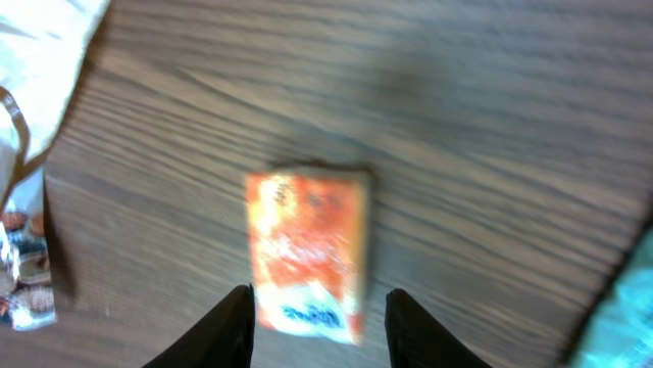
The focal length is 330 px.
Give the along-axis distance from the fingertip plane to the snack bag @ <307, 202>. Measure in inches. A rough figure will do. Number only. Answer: 2
